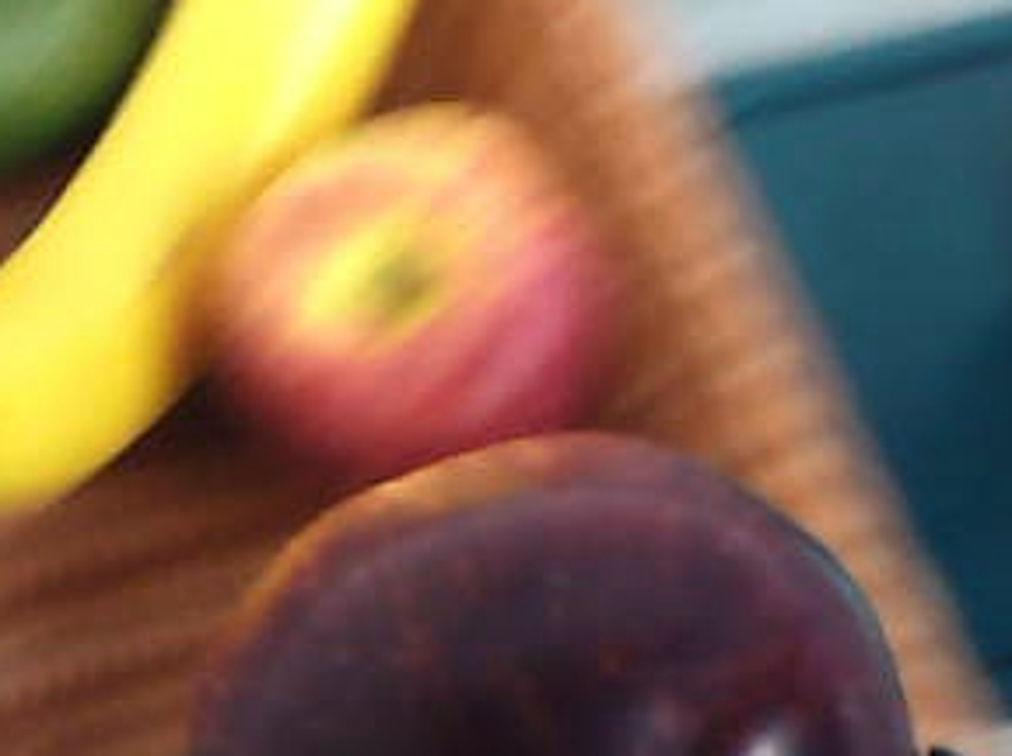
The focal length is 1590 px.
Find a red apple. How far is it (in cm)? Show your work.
Pixel: (414, 295)
Endpoints: (215, 341), (597, 238)
Size in the image = sqrt((597 - 215)**2 + (341 - 238)**2) = 396 px
True size ~ 7.0 cm
Depth = focal length * true size / size in the image = 1590 * 7.0 / 396 = 28.1 cm
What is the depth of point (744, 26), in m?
0.39
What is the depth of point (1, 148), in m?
0.31
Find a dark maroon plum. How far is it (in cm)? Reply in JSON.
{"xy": [555, 754], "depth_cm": 9.9}
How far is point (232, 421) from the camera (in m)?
0.33
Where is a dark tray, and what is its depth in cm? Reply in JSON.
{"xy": [929, 166], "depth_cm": 37.8}
